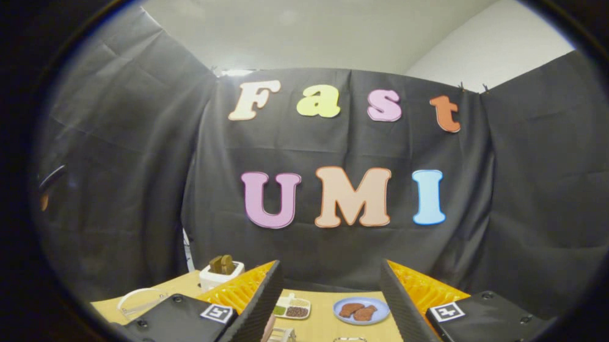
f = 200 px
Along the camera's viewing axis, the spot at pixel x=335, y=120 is 39 in out.
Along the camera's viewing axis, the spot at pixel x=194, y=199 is 39 in out.
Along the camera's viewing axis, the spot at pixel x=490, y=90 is 30 in out.
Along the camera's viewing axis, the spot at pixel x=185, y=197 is 39 in out.
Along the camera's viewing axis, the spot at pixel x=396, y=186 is 34 in out.
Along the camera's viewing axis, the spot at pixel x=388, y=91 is 40 in out.
